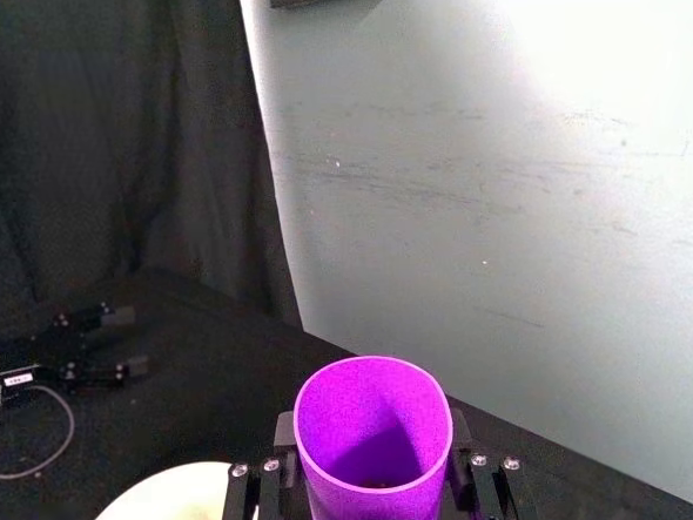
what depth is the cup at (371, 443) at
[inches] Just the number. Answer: 6.8
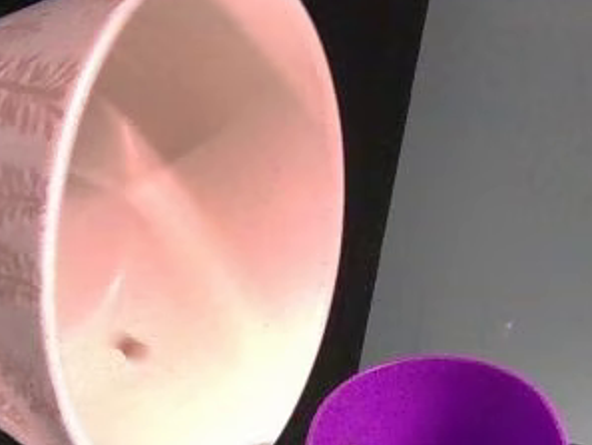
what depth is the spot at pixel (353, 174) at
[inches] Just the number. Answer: 18.3
